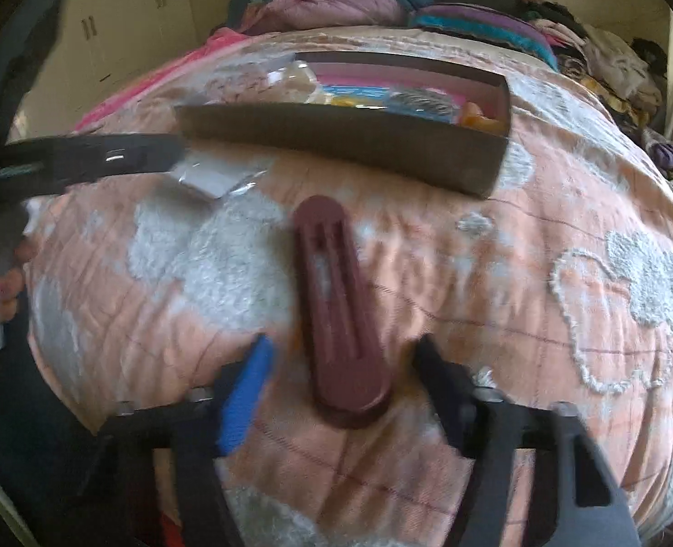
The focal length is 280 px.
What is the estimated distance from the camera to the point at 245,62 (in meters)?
0.44

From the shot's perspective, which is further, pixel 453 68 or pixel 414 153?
pixel 453 68

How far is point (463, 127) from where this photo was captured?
12.0cm

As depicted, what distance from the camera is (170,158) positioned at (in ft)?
0.36

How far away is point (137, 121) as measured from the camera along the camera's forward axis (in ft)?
1.12

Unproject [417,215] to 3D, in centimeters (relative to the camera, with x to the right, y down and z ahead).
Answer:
(4.5, -3.2, 14.8)

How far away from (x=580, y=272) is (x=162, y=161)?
22.6cm

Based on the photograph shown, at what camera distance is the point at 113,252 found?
16.1 centimetres

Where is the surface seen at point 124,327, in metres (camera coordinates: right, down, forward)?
(-0.125, 0.032, 0.128)

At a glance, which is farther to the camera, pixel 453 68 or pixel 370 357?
pixel 453 68

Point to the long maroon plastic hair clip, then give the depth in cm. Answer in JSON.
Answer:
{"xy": [339, 317], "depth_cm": 11.6}

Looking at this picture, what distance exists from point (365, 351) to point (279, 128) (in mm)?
161

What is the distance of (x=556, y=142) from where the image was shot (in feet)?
0.62

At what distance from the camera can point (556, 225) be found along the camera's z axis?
0.436 feet

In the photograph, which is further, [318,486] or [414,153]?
[414,153]

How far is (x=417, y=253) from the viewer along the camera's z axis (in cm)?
13.6

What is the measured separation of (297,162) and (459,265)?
125mm

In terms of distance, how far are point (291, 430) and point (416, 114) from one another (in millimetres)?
176
